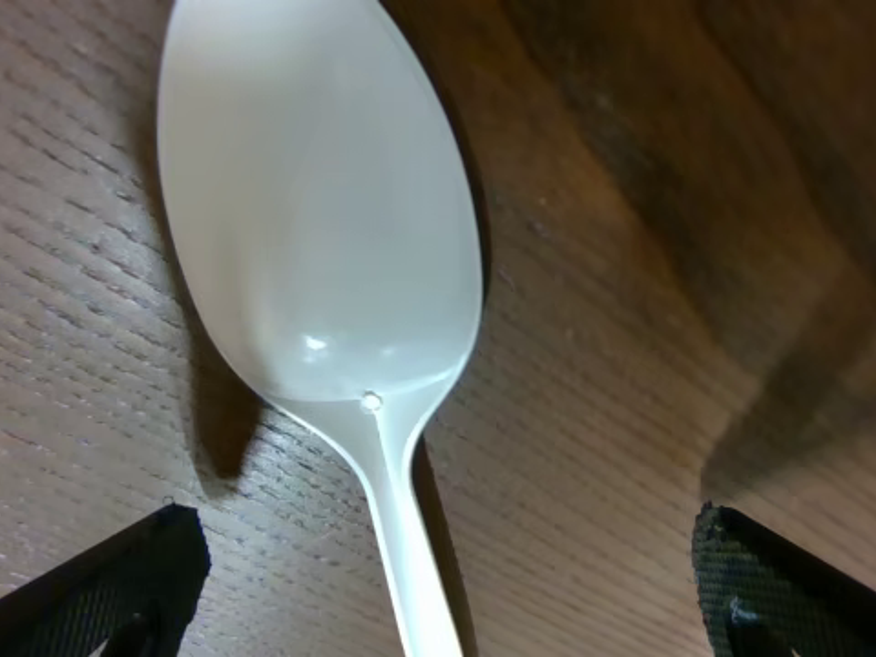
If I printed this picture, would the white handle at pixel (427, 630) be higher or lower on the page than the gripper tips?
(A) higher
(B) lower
B
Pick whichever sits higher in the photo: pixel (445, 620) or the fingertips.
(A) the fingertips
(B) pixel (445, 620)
A
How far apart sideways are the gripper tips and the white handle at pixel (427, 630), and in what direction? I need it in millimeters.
left by 2 mm
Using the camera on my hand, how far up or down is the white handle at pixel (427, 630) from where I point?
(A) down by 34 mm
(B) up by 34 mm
A
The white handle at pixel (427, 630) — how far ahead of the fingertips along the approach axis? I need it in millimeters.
9 mm
